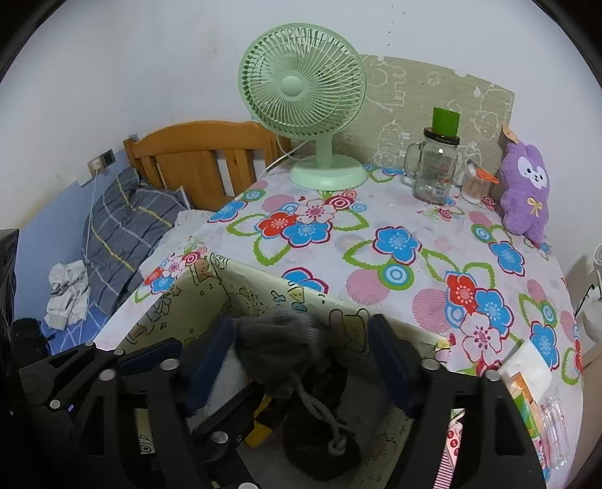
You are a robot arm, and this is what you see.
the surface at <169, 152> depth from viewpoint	31 inches
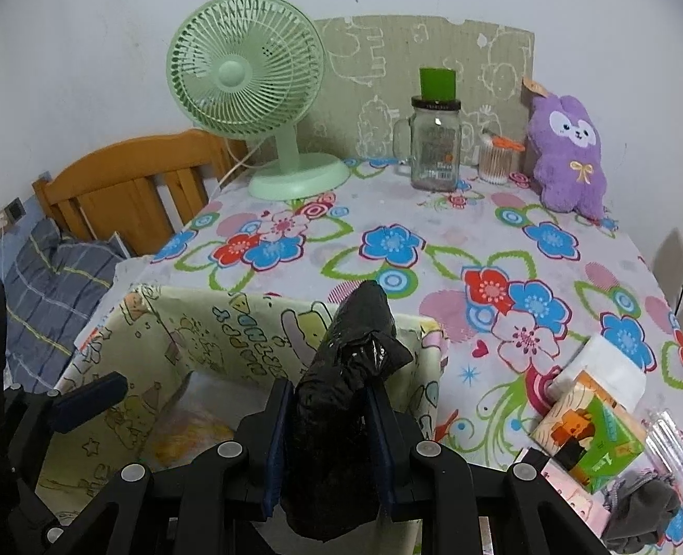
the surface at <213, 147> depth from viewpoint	24 inches
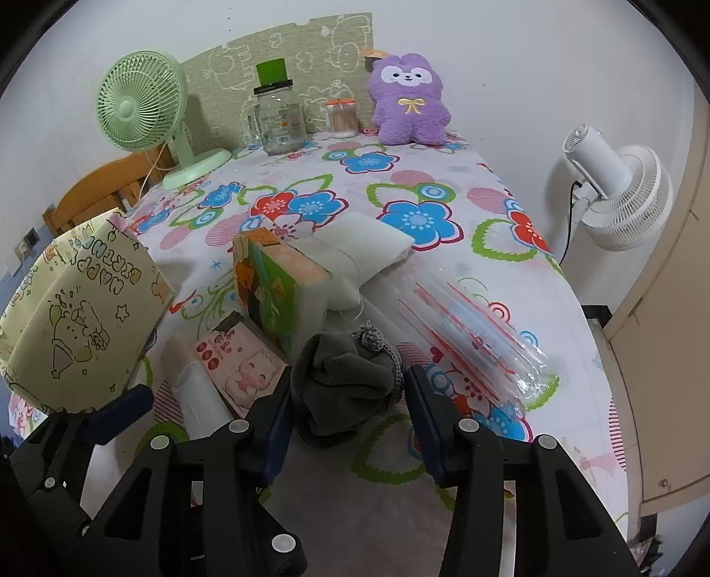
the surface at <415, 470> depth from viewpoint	4 inches
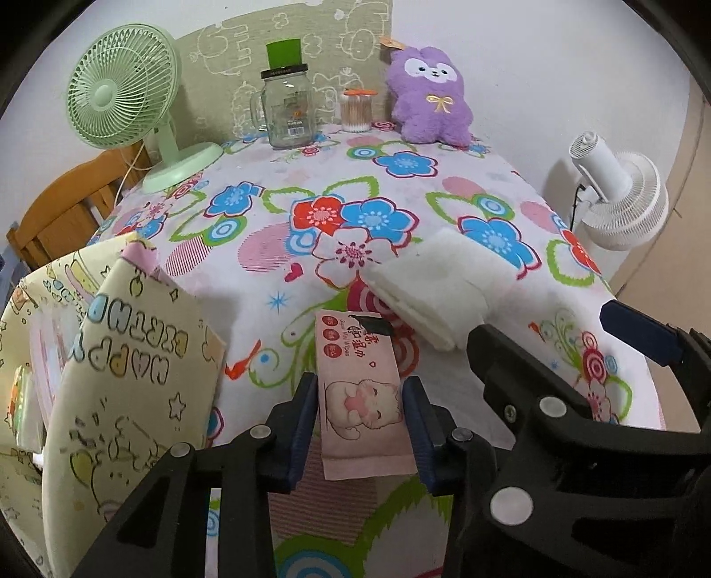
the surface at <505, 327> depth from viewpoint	7 inches
